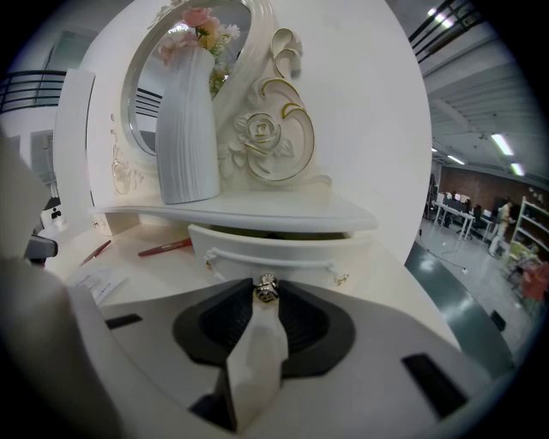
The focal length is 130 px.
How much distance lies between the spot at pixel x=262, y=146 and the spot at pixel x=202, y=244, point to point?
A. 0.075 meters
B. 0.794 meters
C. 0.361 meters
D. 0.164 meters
D. 0.164 meters
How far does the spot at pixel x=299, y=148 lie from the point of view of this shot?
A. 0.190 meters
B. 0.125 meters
A. 0.190 meters
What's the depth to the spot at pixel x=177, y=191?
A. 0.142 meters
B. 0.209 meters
A. 0.142 meters
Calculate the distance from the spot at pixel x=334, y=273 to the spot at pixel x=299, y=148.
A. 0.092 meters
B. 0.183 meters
B. 0.183 meters
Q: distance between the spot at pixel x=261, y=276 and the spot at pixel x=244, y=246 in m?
0.032 meters
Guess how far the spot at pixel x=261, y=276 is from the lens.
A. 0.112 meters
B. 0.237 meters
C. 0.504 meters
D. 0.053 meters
A. 0.112 meters
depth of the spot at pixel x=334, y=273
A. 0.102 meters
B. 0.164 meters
A. 0.102 meters
